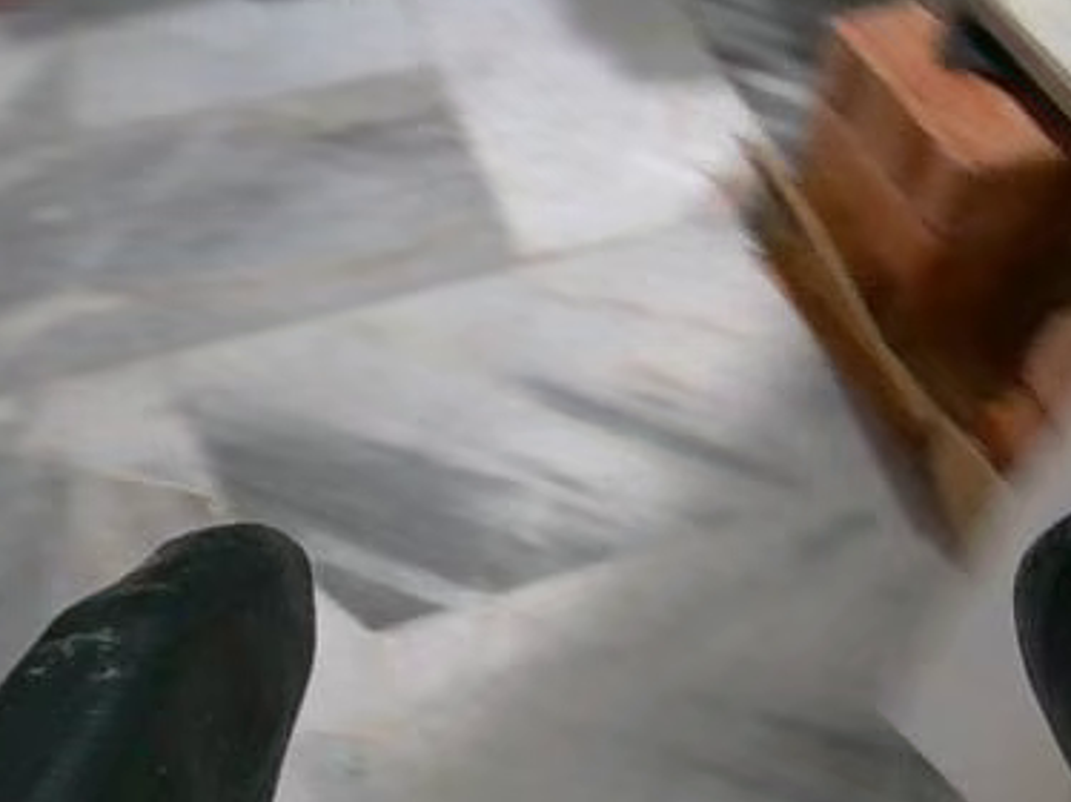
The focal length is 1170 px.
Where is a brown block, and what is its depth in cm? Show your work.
Location: (960, 147)
Opposite edges: (833, 34), (1040, 215)
Size in pixels = √((1040 - 833)² + (215 - 34)²) = 275 px
Actual size ≈ 21.7 cm
Distance = focal length · actual size / size in pixels = 1170 · 21.7 / 275 = 92.3 cm
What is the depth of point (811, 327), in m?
0.991
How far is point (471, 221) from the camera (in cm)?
103.8
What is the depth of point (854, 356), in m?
0.958
